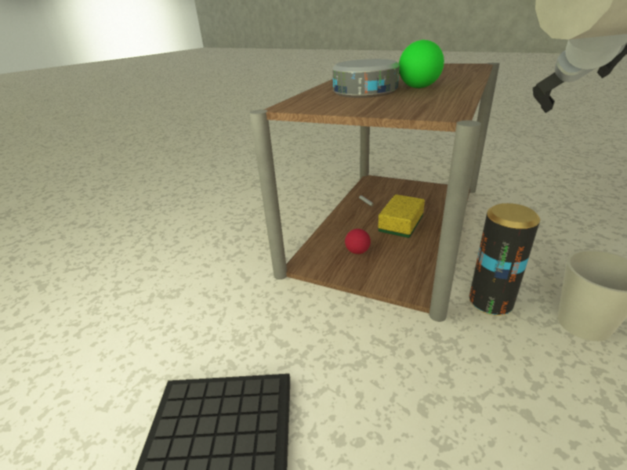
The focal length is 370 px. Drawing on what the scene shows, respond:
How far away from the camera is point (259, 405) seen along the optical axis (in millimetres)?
355

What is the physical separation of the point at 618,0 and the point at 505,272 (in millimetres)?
278

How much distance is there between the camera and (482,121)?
671mm

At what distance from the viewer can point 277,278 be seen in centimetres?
54.2

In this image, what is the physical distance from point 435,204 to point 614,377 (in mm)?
388

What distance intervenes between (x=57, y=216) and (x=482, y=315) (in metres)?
0.824

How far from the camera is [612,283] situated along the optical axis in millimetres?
422

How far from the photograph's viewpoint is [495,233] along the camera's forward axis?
40.2 centimetres

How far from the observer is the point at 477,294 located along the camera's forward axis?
0.453m

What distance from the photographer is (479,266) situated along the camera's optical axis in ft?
1.443

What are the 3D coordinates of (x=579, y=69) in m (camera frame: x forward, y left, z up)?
(0.499, -0.363, 0.226)

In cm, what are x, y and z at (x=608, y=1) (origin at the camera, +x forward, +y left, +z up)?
(34.0, -27.5, 21.8)

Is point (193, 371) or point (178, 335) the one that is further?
point (178, 335)

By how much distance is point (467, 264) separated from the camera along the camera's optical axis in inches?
21.52

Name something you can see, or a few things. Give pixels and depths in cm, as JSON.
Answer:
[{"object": "ball", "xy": [357, 241], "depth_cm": 54.6}, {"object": "can", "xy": [502, 257], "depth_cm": 40.8}]

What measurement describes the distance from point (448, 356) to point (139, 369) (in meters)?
0.351

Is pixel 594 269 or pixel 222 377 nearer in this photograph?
pixel 222 377

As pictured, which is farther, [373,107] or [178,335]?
[178,335]
